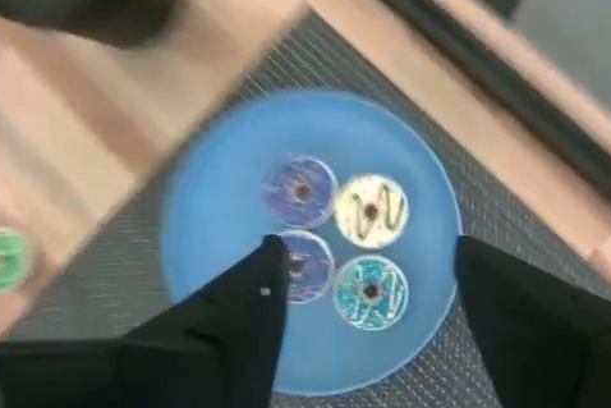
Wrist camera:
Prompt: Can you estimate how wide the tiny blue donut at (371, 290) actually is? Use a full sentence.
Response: The width of the tiny blue donut at (371, 290) is 0.049 m.

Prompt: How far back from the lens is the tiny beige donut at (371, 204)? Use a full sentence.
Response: From the viewpoint of this photo, the tiny beige donut at (371, 204) is 0.278 m away.

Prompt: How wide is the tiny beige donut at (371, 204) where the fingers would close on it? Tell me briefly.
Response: The tiny beige donut at (371, 204) is roughly 0.048 m across.

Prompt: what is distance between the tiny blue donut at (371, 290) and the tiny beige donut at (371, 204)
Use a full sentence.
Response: The distance separating the tiny blue donut at (371, 290) and the tiny beige donut at (371, 204) is roughly 0.057 m.

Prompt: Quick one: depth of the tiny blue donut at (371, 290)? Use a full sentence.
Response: The camera's distance to the tiny blue donut at (371, 290) comes out to 0.276 m.

